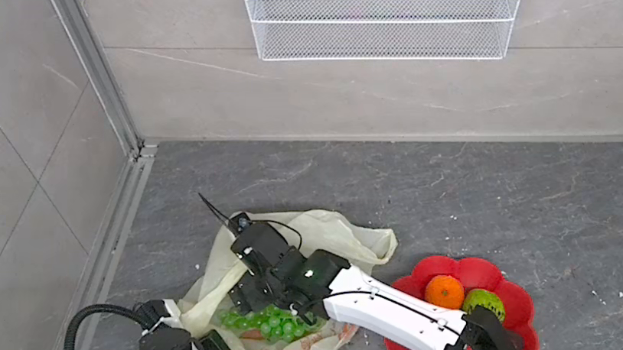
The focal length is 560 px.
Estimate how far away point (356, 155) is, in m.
1.208
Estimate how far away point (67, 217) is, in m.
1.017
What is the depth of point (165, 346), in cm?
61.5
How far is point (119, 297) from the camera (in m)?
0.990
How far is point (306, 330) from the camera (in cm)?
91.6
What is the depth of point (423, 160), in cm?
119.7
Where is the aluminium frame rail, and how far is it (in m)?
(141, 153), 1.243 m
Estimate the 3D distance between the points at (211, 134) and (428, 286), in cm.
62.2
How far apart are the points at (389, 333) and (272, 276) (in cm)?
18.0
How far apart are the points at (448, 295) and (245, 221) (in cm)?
35.6
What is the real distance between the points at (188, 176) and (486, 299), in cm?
66.1
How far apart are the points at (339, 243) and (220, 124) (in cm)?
50.4
